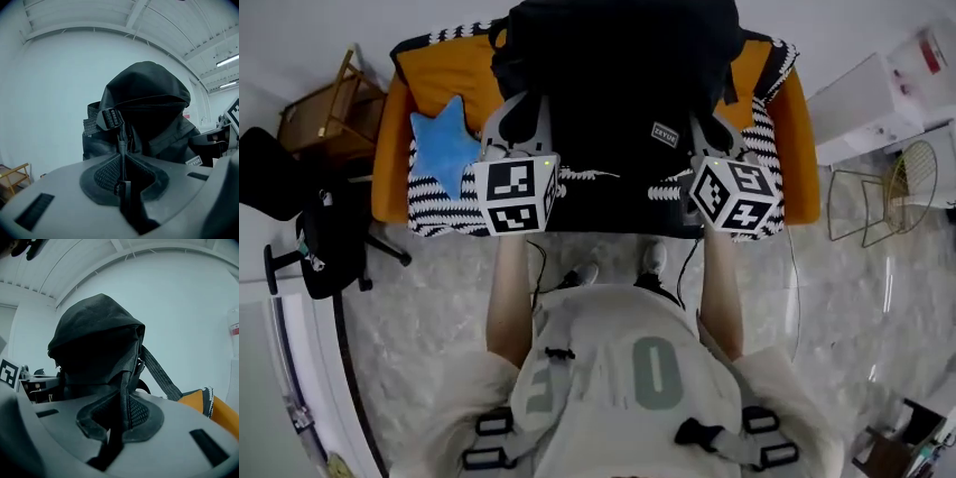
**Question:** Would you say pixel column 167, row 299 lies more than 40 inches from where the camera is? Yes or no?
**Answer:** No.

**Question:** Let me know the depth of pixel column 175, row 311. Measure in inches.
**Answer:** About 18 inches.

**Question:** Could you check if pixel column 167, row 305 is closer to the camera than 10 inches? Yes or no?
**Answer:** No.

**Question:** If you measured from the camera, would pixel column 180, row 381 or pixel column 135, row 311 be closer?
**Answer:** Pixel column 180, row 381.

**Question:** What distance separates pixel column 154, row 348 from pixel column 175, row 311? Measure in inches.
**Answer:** About 16 inches.

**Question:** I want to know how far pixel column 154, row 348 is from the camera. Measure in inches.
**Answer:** About 22 inches.

